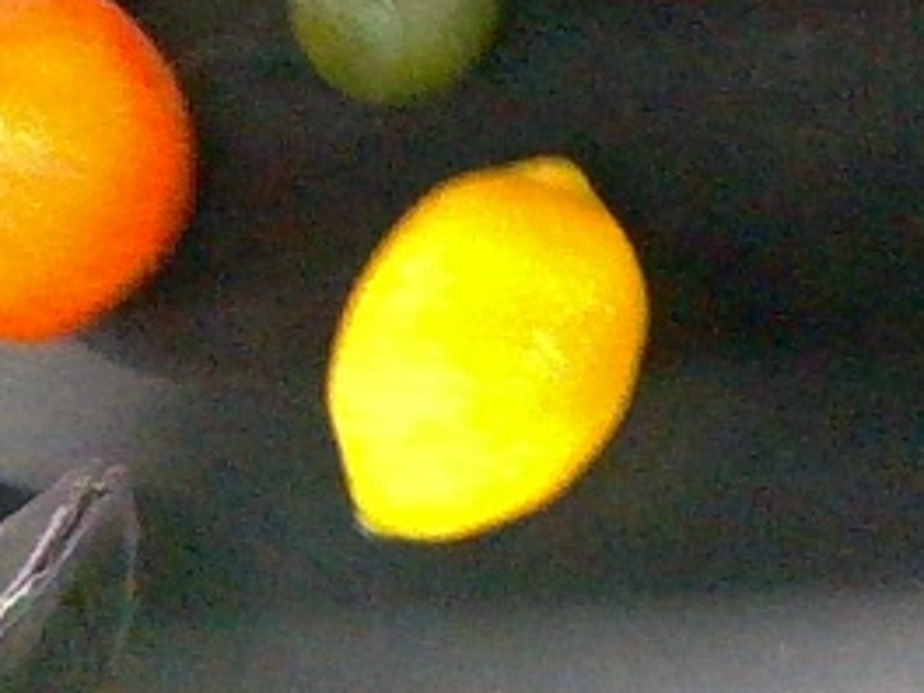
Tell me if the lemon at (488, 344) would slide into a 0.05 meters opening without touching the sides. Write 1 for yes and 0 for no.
0
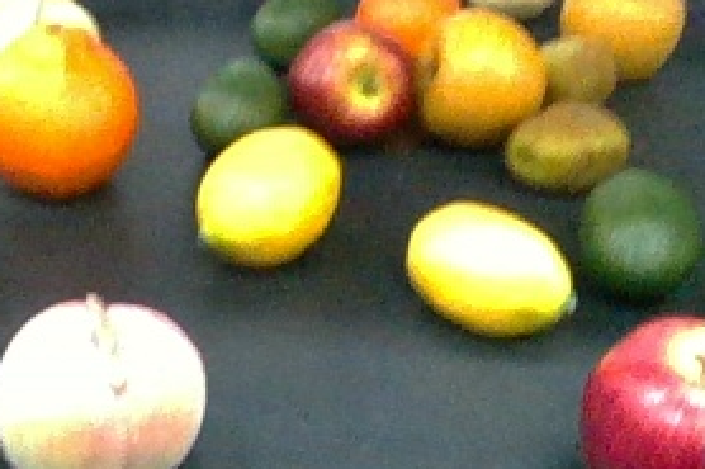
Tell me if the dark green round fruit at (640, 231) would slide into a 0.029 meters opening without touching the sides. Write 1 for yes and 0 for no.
0
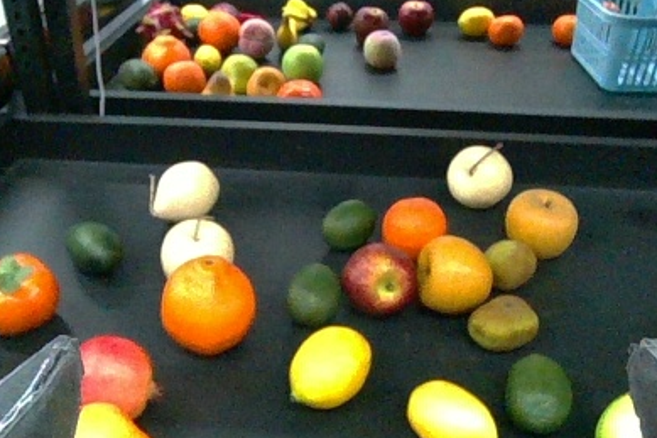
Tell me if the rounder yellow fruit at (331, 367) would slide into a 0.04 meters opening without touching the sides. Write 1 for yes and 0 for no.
0
